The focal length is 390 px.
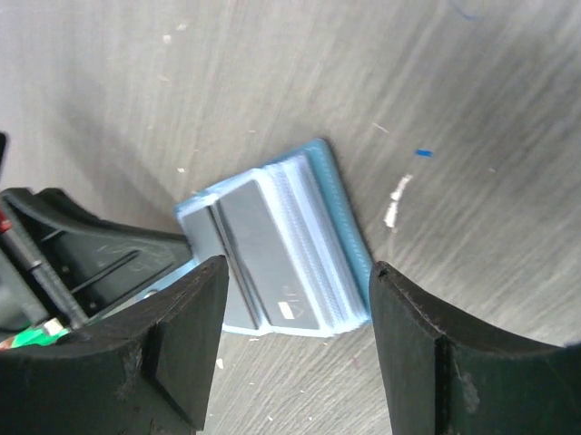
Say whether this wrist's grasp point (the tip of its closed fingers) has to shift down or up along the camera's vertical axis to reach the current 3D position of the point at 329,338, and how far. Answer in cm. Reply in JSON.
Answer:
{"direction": "down", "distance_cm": 5.6}

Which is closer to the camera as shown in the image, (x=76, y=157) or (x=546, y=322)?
(x=546, y=322)

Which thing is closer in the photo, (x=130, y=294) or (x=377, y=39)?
(x=377, y=39)

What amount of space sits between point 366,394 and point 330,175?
14.2 cm

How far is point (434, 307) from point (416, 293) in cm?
1.1

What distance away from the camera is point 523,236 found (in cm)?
15.5

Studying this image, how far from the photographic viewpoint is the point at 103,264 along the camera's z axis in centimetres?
26.9

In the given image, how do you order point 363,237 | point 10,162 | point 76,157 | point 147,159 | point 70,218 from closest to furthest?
1. point 363,237
2. point 70,218
3. point 147,159
4. point 76,157
5. point 10,162

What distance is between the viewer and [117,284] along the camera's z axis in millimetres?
272

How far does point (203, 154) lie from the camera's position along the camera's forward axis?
0.866ft

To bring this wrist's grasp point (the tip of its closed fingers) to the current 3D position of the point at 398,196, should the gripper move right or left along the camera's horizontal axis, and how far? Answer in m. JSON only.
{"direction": "right", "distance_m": 0.048}

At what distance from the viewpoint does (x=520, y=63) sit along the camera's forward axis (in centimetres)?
13.8

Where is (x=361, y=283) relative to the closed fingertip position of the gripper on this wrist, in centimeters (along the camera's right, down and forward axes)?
(3.4, 1.4, 4.9)

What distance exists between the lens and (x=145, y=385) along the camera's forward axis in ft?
0.247

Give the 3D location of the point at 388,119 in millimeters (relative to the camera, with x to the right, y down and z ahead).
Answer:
(44, -44, 176)

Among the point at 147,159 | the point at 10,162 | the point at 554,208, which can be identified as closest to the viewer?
the point at 554,208

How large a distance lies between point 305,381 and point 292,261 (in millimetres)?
121

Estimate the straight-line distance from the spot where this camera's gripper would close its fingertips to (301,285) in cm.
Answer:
5.2

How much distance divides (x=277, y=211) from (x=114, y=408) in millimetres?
134

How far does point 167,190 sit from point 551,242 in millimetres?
252

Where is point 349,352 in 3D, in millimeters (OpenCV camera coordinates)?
(36, 82, 237)

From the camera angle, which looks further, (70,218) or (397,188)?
(70,218)

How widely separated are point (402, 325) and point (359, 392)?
0.165m

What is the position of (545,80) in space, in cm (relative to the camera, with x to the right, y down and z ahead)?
(9.0, -4.9, 13.5)

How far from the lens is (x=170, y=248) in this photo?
0.274 metres

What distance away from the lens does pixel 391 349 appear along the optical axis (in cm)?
11.1

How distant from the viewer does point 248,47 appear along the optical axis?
21.3cm
